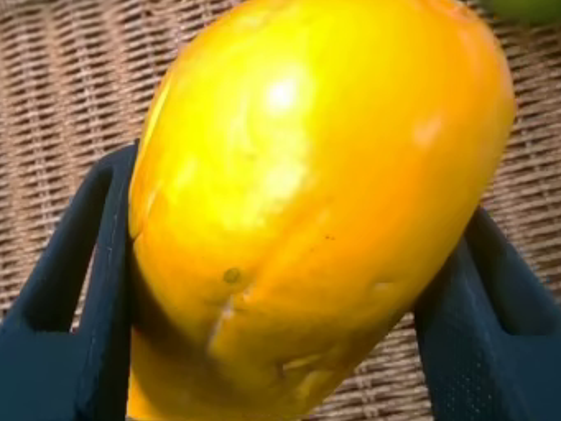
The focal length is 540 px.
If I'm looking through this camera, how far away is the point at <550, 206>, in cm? 21.9 cm.
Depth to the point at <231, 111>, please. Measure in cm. 8.3 cm.
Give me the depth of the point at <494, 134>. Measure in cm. 8.8 cm.
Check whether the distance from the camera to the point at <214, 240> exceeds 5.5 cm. Yes.
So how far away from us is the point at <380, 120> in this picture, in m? 0.078 m.
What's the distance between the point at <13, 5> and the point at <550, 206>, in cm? 25.9 cm.
